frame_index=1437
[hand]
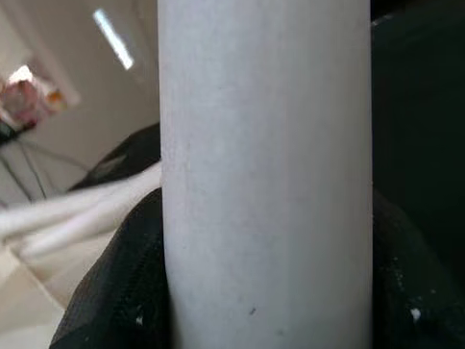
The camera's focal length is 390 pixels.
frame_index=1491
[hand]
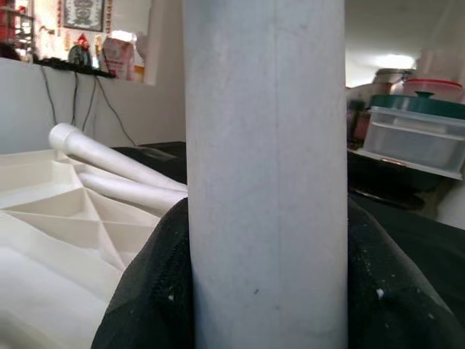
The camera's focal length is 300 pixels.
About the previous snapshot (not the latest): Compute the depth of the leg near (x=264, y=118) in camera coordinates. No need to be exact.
Roughly 6 cm.
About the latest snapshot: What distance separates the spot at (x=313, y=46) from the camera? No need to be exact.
Estimated at 6 cm.
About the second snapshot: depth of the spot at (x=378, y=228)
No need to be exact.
I'd say 7 cm.
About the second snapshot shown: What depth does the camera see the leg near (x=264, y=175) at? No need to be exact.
Around 6 cm.
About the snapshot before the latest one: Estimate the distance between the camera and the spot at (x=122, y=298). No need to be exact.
It's 6 cm away.
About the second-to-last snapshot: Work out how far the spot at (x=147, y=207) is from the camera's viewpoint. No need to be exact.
The depth is 8 cm.
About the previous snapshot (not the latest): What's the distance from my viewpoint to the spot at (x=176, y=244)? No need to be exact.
I'd say 6 cm.
